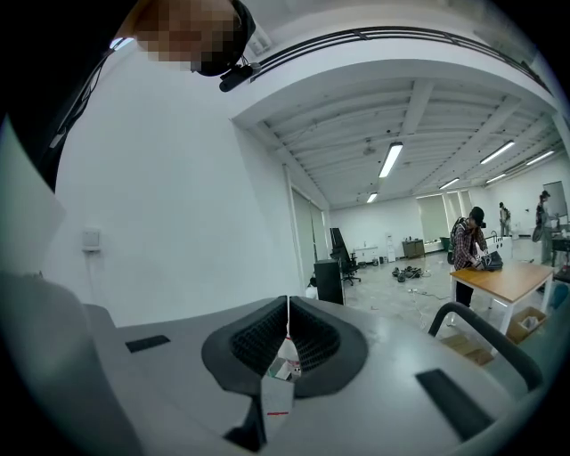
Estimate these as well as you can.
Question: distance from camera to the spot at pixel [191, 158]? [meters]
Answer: 0.67 meters.

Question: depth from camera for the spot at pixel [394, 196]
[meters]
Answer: 4.45 meters.

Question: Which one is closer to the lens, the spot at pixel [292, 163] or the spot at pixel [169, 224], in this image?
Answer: The spot at pixel [169, 224].

